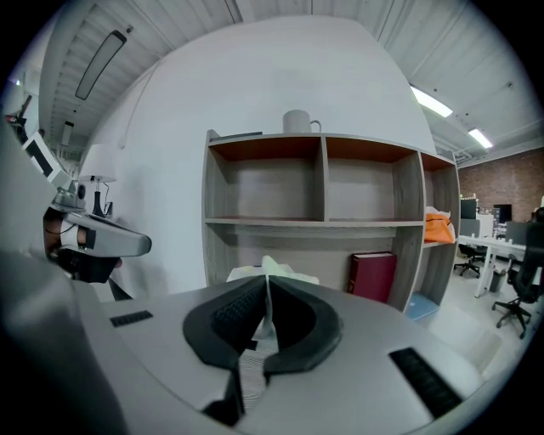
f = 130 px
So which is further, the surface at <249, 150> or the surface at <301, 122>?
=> The surface at <249, 150>
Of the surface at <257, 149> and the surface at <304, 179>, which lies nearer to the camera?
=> The surface at <257, 149>
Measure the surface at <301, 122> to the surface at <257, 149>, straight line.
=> 14.5 cm
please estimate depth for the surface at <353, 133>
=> 37.0 cm
